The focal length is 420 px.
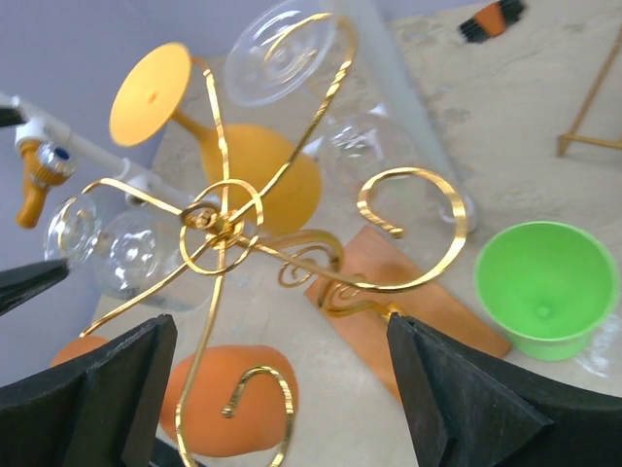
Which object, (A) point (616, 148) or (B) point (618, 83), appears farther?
(B) point (618, 83)

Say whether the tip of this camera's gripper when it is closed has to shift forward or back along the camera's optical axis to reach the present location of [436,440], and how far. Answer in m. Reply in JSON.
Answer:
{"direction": "back", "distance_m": 0.043}

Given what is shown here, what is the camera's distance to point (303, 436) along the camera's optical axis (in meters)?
0.495

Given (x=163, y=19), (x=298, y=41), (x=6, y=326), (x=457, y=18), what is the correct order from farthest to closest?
(x=163, y=19) → (x=6, y=326) → (x=457, y=18) → (x=298, y=41)

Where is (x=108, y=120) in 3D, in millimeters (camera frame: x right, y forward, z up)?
(-384, 777, 214)

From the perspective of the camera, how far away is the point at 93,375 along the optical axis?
0.274ft

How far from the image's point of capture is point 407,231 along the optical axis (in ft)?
1.732

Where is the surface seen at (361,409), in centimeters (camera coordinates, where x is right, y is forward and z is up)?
(5.6, 47.6, -19.8)

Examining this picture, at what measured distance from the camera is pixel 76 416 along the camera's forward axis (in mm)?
75

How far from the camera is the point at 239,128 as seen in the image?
329 millimetres

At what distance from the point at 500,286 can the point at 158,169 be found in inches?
26.79

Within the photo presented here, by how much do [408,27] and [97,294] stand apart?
71.6 cm

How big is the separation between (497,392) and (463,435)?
2.0cm

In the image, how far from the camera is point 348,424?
1.561ft

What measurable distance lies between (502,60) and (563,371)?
37.8cm

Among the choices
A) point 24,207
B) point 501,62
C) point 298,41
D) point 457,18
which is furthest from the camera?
point 457,18

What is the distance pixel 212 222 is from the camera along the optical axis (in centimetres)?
22.8

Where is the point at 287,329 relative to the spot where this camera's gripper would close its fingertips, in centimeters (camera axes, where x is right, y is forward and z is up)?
(-2.2, 41.0, -9.9)

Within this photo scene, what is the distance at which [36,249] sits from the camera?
0.694 meters

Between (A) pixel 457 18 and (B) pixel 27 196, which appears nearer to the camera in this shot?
(B) pixel 27 196

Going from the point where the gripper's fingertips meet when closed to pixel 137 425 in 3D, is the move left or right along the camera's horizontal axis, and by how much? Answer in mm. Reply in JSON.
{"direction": "left", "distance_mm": 35}

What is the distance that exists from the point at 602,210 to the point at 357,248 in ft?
0.859

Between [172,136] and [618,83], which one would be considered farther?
[172,136]

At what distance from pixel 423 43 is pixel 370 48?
0.428 m

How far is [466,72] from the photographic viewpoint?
569mm

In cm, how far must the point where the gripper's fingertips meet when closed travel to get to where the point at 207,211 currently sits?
10.6

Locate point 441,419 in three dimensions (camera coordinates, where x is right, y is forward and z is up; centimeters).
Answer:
(3.1, 10.1, -4.4)
